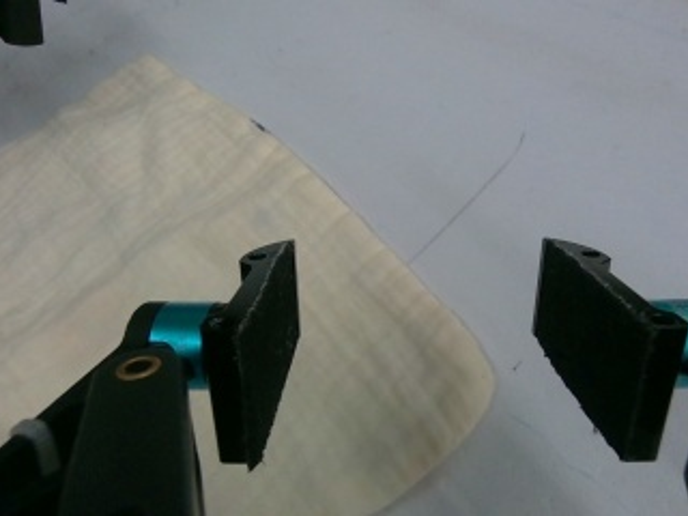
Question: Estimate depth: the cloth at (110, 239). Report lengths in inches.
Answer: 8.9 inches

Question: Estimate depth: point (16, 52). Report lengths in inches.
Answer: 13.7 inches

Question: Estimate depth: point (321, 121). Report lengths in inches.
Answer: 9.0 inches

